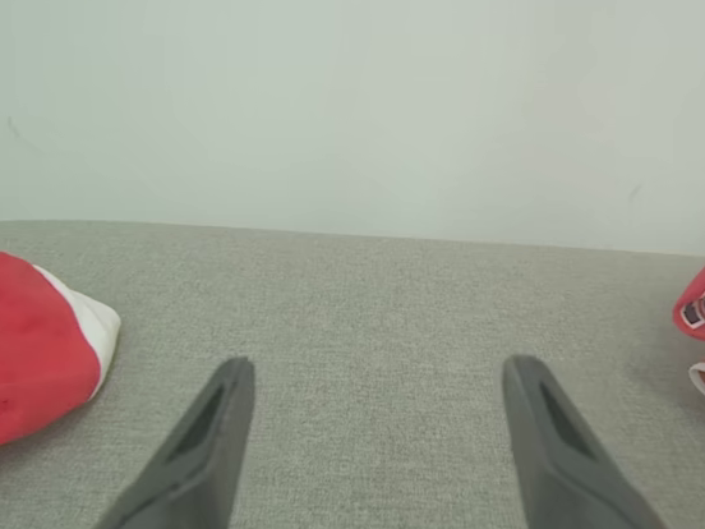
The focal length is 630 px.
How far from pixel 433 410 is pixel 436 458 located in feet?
0.096

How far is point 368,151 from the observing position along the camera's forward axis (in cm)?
60.7

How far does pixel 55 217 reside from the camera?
638 millimetres

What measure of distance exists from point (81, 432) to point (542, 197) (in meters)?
0.498

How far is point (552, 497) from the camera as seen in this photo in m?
0.077

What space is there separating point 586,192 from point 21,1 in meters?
0.540

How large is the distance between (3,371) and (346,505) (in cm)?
13.9

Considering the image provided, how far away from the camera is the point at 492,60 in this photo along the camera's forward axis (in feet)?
1.885

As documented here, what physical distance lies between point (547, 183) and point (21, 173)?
1.682 feet

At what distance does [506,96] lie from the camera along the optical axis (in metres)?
0.586

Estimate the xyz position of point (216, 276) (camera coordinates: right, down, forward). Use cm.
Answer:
(-8.2, 0.8, 37.9)

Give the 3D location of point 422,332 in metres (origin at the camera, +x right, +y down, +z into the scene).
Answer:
(0.037, 0.036, 0.322)

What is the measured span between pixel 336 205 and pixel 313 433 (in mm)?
401

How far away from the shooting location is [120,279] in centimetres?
37.4

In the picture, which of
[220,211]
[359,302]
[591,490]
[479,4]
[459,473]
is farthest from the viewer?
[220,211]

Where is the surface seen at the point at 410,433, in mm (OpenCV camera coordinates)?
(24, 71, 250)

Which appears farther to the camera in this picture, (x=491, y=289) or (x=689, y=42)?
(x=689, y=42)

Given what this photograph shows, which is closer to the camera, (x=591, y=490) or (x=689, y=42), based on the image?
(x=591, y=490)

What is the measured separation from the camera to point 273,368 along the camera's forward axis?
28.7 centimetres

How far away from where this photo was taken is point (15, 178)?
62.2 centimetres

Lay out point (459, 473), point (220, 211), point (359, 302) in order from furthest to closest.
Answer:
point (220, 211)
point (359, 302)
point (459, 473)

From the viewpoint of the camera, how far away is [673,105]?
58.3cm

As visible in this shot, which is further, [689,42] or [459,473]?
[689,42]
